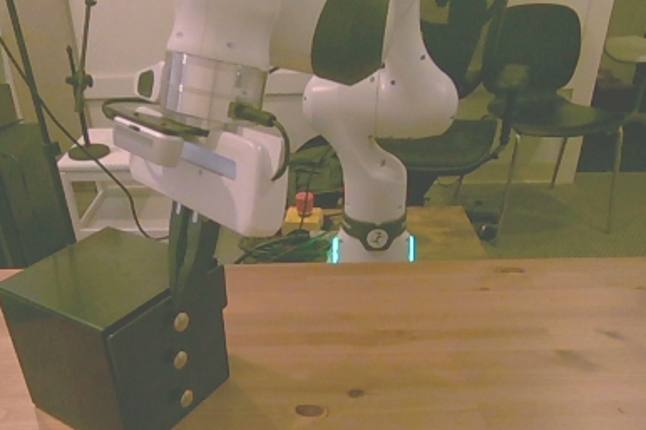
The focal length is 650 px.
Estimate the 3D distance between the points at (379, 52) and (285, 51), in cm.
8.2
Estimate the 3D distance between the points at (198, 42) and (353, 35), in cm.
13.5
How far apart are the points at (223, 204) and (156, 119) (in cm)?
11.3
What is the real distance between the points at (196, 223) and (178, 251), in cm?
4.1
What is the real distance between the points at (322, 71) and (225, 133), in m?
0.127
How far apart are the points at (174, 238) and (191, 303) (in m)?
0.064
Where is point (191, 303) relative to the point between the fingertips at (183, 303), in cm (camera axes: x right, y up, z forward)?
0.9, 0.0, -0.4
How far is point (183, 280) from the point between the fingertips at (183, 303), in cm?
3.2
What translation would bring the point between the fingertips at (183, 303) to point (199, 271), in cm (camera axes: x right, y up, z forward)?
1.9, 2.9, -2.1
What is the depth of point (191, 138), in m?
0.542
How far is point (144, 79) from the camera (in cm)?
57.7
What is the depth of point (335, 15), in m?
0.550
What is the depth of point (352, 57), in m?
0.564
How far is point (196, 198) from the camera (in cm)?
56.1
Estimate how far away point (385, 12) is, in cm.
55.5
